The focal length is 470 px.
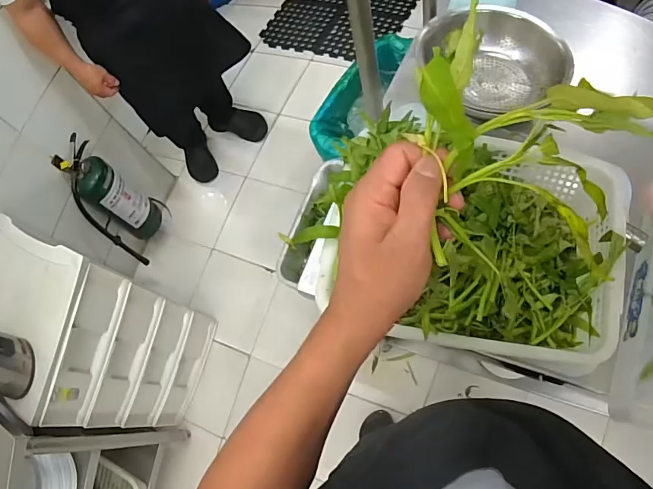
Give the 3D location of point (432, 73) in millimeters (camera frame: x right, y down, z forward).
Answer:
(60, -106, 267)

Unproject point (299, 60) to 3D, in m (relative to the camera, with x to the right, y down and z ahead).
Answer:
(-0.136, -0.763, 1.838)

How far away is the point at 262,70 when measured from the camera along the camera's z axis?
6.184 ft

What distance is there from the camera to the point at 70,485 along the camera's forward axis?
0.931 metres

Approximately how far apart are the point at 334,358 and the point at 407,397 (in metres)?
1.130

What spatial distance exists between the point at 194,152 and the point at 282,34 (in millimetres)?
668

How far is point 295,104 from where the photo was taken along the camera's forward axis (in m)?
1.770

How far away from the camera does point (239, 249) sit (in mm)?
1660

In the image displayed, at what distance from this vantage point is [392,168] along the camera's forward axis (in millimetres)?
312

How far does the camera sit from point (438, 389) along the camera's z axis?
1.356m

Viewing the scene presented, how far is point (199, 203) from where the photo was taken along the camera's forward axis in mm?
1735

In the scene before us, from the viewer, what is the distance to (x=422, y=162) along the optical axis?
307 millimetres

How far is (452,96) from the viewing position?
0.905ft

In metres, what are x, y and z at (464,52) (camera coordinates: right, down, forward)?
(0.081, -0.124, 0.268)

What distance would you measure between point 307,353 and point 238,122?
5.050 ft
